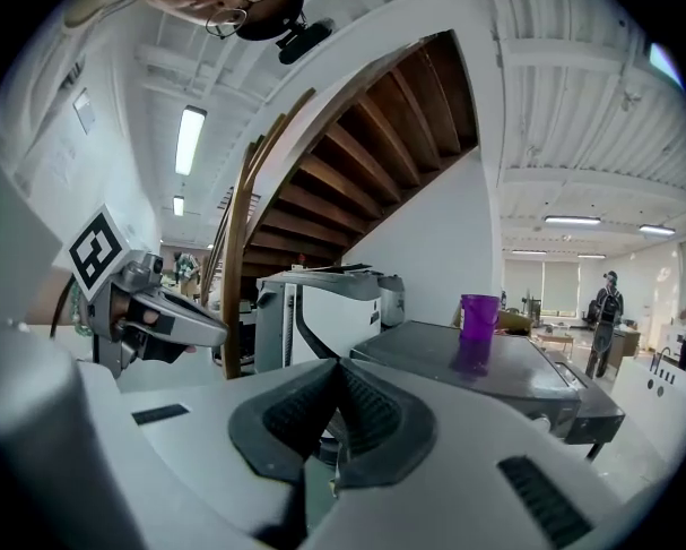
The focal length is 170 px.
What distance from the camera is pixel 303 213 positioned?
1.520 m

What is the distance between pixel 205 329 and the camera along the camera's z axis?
14.7cm

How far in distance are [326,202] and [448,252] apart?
4.231 ft

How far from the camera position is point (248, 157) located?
4.427 ft

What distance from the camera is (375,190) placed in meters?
1.590

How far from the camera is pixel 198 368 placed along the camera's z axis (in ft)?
4.553

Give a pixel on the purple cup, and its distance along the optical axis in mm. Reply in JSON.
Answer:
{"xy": [478, 318], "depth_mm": 540}

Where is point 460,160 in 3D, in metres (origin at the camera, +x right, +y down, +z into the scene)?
(1.254, -1.228, 1.399)

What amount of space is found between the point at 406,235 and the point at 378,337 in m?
1.470

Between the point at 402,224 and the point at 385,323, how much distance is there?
3.601 ft

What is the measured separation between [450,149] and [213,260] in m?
3.295

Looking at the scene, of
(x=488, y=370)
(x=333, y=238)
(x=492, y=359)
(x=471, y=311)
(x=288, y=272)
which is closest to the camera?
(x=488, y=370)

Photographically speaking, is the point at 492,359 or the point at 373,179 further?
the point at 373,179

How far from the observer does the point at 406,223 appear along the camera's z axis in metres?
1.774

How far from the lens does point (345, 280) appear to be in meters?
0.778

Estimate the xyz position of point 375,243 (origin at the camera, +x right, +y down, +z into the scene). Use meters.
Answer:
(0.391, -0.372, 1.992)

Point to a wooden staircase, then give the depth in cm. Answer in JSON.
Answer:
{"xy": [376, 137], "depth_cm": 105.3}

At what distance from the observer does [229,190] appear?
245.0 centimetres

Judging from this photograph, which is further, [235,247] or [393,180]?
[393,180]
